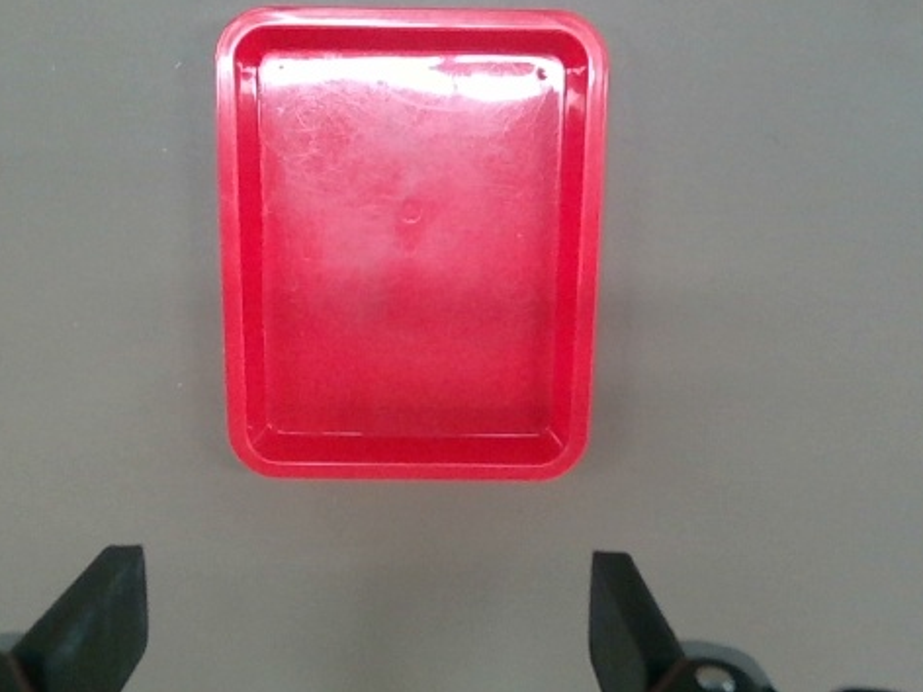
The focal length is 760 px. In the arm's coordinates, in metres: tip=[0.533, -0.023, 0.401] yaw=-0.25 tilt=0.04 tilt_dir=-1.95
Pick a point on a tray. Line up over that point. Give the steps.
Tray: pixel (413, 151)
Going straight down, the gripper lands at: (408, 291)
Error right in the picture: about 0.006 m
Error up in the picture: about 0.102 m
Picture right, in the arm's axes = (cos(yaw), sin(yaw)) = (cos(-0.25), sin(-0.25)) = (0.969, -0.247)
Picture up, in the arm's axes = (-sin(yaw), cos(yaw)) = (0.247, 0.969)
Move = error right * picture right + error up * picture up = 0.006 * (0.969, -0.247) + 0.102 * (0.247, 0.969) = (0.031, 0.097) m
New position = tip + move = (0.533, -0.023) + (0.031, 0.097) = (0.564, 0.074) m
Length of the move = sqrt(0.031^2 + 0.097^2) = 0.102 m
Lined up before moving (within 0.02 m)? 0.102 >= 0.02, so no
